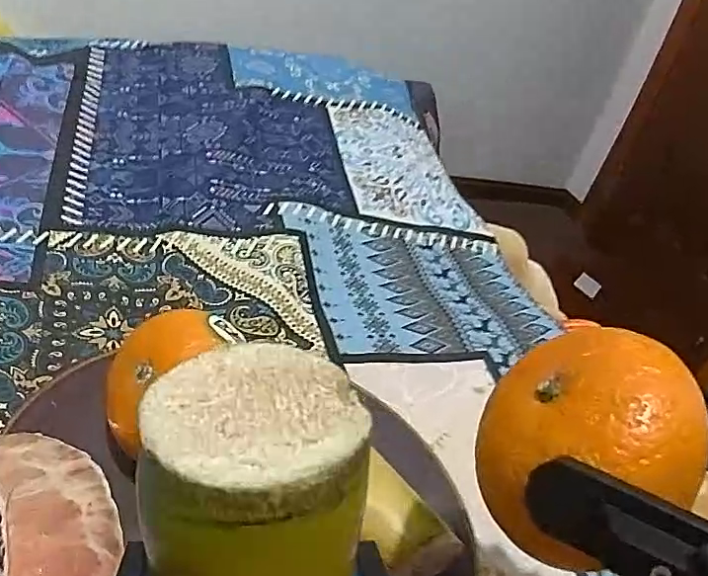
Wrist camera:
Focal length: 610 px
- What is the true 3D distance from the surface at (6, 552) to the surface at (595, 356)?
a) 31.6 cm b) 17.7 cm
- b)
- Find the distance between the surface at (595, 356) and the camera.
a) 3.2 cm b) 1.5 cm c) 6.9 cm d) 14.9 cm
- d)
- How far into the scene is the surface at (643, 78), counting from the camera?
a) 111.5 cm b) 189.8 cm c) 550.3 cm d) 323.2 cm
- b)
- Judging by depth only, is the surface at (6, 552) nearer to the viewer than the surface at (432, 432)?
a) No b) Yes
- b)
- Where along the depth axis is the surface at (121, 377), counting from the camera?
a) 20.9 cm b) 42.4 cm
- a)
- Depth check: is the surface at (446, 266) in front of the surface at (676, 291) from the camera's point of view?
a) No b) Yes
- b)
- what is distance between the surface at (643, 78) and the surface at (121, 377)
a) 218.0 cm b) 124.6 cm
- a)
